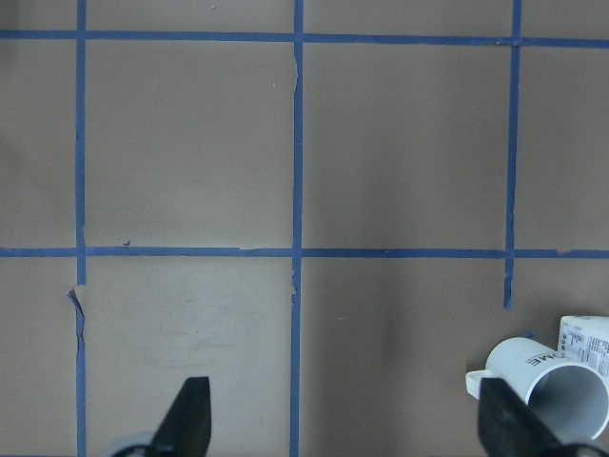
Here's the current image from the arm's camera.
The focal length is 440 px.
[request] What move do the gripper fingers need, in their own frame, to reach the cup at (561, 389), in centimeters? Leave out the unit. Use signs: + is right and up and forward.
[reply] +25.5, -14.5, +29.3
